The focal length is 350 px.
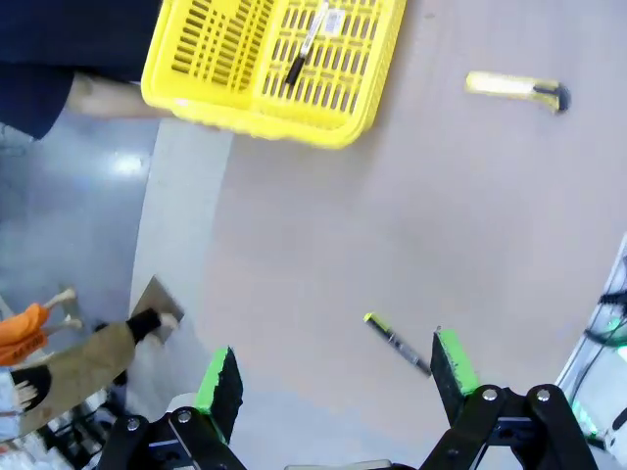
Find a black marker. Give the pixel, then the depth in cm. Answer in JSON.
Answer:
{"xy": [309, 44], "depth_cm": 45.4}

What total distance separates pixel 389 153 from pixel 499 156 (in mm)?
148

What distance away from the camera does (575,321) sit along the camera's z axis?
40.1 cm

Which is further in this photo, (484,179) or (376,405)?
(376,405)

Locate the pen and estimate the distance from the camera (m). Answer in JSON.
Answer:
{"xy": [398, 341], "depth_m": 0.492}

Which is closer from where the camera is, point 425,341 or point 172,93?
point 172,93

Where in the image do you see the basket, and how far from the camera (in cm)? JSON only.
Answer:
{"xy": [273, 60], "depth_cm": 47.8}

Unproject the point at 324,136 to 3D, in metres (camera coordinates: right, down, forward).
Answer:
(0.006, -0.094, 0.284)

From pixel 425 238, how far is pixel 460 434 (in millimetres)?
400

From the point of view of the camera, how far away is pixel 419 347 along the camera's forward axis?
1.592 ft

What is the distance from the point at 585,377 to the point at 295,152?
0.659 metres

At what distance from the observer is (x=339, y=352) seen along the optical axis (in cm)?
52.9

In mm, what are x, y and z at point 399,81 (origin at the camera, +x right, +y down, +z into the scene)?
(111, -228, 435)

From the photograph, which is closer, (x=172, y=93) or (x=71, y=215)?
(x=172, y=93)

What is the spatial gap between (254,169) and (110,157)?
1.791 m

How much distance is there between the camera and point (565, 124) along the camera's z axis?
1.204 ft

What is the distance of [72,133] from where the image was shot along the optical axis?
1.956 meters

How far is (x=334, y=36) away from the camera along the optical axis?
0.442 metres

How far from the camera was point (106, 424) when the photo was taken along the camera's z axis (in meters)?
2.017

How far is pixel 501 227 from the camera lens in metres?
0.423
